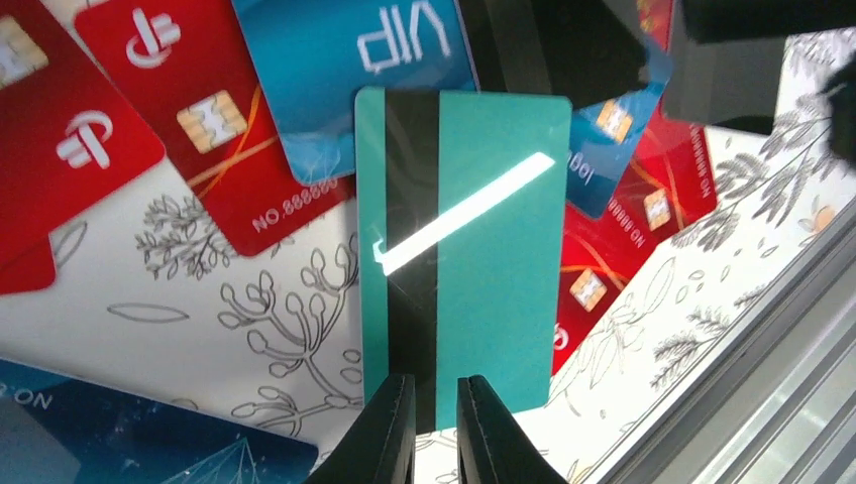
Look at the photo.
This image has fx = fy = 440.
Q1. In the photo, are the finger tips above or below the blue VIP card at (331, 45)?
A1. below

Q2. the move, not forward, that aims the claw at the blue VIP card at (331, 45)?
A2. left 0.9 inches, then up 2.8 inches

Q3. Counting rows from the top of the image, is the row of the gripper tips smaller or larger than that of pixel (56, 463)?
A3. smaller

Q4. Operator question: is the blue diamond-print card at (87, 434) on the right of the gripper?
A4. no

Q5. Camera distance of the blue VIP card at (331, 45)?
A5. 3.5 inches

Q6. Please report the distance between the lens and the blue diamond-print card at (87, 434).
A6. 3.4 inches

